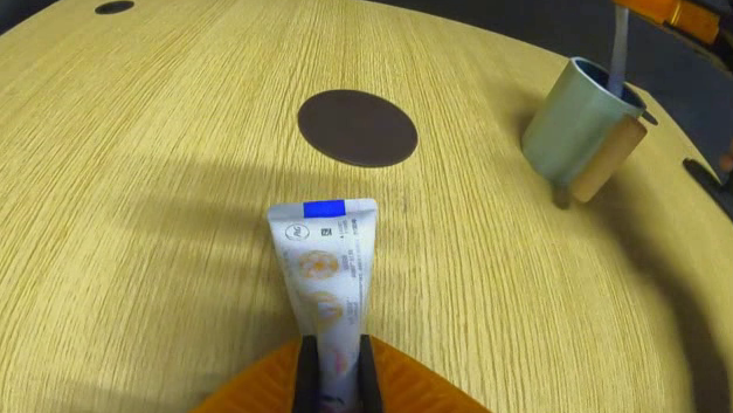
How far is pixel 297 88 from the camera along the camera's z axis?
0.298 m

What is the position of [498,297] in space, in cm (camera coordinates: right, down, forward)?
(7.9, 6.3, 20.9)

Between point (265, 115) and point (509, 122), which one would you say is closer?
point (265, 115)

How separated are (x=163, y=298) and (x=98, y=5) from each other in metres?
0.484

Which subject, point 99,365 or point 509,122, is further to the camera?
point 509,122

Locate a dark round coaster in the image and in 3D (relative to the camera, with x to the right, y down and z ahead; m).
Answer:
[355,126], at (-0.008, -0.069, 0.281)

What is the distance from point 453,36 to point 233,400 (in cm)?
53.2

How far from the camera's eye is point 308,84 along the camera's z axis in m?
0.306

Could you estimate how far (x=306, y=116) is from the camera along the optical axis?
275 mm

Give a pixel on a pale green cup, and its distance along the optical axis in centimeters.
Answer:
[578, 126], 25.6 centimeters

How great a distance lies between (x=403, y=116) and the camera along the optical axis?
305 mm

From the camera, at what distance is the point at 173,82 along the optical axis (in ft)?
0.877

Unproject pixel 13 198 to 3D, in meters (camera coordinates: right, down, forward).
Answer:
(-0.223, 0.000, 0.159)

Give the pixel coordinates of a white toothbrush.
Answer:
(621, 15)

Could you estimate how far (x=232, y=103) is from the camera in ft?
0.874

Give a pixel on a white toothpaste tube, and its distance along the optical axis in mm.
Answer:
(326, 256), 130 mm

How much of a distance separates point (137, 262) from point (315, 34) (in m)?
0.337

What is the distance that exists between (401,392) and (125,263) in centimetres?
15.2

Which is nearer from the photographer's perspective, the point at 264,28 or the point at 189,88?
the point at 189,88

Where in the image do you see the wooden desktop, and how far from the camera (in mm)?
(56, 221), 163 mm

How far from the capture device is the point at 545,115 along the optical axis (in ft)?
0.938

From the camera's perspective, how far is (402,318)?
186 mm
